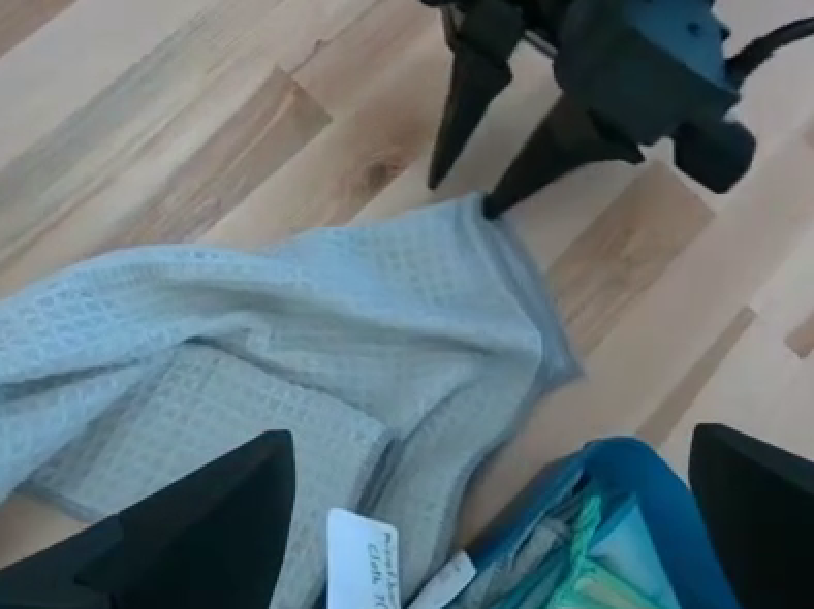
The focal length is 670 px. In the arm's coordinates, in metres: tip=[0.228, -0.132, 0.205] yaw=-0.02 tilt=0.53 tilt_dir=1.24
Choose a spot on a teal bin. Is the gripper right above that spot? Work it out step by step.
Teal bin: at (629, 482)
Spot straight below the gripper: (377, 448)
Offset right in the image ≈ 0.106 m
Offset up in the image ≈ -0.015 m
Image right, in the arm's axes = (cos(yaw), sin(yaw)) = (cos(-0.02), sin(-0.02)) = (1.000, -0.020)
Image up, in the arm's axes = (-sin(yaw), cos(yaw)) = (0.020, 1.000)
Move = offset right * image right + offset up * image up = 0.106 * (1.000, -0.020) + (-0.015) * (0.020, 1.000) = (0.106, -0.017) m
New position = tip + move = (0.228, -0.132) + (0.106, -0.017) = (0.334, -0.149) m
Distance to move = sqrt(0.106^2 + (-0.017)^2) = 0.107 m
Lined up (within 0.02 m)? 0.107 >= 0.02, so no
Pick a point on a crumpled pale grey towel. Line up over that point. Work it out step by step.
Crumpled pale grey towel: at (217, 378)
Spot straight below the gripper: (377, 448)
Offset right in the image ≈ -0.071 m
Offset up in the image ≈ 0.031 m
Image right, in the arm's axes = (cos(yaw), sin(yaw)) = (cos(-0.02), sin(-0.02)) = (1.000, -0.020)
Image up, in the arm's axes = (-sin(yaw), cos(yaw)) = (0.020, 1.000)
Move = offset right * image right + offset up * image up = -0.071 * (1.000, -0.020) + 0.031 * (0.020, 1.000) = (-0.070, 0.032) m
New position = tip + move = (0.228, -0.132) + (-0.070, 0.032) = (0.158, -0.100) m
Distance to move = sqrt((-0.070)^2 + 0.032^2) = 0.077 m
Lined up before moving (within 0.02 m)? 0.077 >= 0.02, so no
